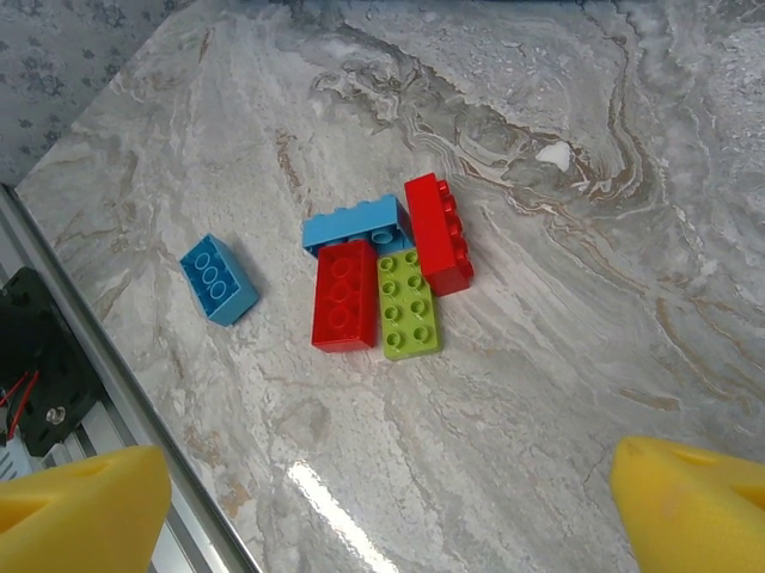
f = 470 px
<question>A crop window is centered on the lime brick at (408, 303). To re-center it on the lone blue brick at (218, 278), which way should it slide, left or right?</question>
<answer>left</answer>
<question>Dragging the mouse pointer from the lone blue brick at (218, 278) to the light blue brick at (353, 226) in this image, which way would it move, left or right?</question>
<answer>right</answer>
